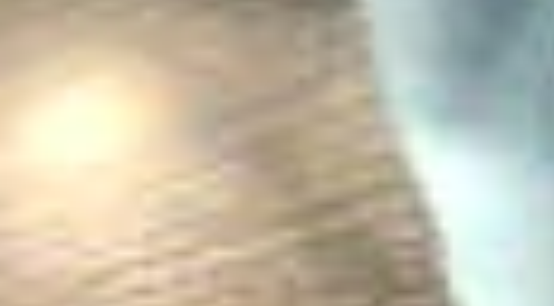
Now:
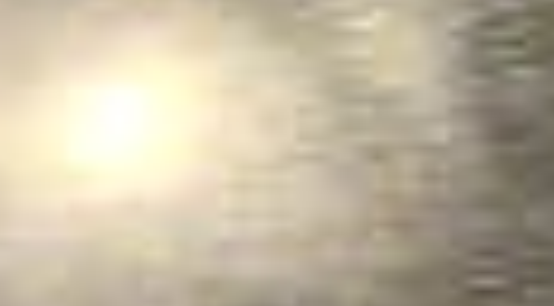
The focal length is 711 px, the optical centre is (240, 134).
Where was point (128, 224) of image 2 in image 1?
out of view
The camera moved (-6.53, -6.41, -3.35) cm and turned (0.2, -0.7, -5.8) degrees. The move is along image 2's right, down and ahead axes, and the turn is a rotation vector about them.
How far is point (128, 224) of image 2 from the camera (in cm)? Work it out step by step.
In image 1: out of view, so can't triangulate
Depth ≈ 11.2 cm
